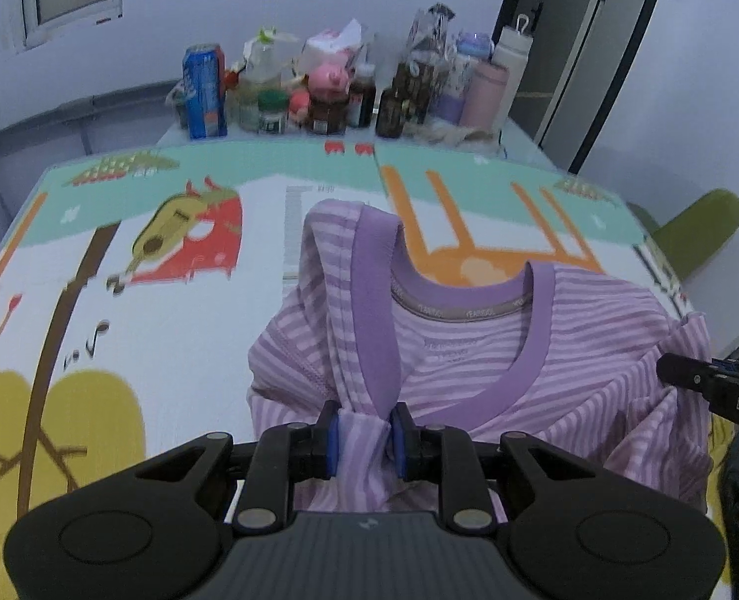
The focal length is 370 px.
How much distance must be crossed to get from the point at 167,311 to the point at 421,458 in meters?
0.296

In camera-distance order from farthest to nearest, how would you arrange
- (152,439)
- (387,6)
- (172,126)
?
(387,6) → (172,126) → (152,439)

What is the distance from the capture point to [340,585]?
1.64 inches

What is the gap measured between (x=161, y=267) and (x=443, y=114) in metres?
0.626

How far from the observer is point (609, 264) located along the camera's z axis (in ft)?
1.587

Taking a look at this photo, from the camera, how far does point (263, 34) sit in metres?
0.548

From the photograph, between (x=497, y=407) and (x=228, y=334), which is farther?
(x=228, y=334)

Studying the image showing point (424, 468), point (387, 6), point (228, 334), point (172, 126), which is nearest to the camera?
point (424, 468)

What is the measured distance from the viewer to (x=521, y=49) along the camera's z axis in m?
0.570

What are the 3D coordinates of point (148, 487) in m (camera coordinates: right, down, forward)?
(-0.045, 0.038, 0.059)

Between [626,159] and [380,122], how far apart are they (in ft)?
5.170

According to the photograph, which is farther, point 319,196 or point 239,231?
point 319,196

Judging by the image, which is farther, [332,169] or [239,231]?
[332,169]

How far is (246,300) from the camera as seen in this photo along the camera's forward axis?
331mm

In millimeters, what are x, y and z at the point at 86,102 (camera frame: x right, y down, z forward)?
(-1040, -748, 910)

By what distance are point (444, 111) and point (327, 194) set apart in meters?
0.407

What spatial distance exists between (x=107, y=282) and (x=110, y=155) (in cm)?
32.5

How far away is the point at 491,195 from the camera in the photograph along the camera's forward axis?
0.527 metres

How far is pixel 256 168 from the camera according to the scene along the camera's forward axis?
0.488 metres

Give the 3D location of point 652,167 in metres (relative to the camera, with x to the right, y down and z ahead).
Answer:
(1.355, -0.656, 1.298)

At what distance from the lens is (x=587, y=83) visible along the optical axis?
1378mm

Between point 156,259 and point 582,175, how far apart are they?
1975 mm

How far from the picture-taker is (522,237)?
1.554 ft
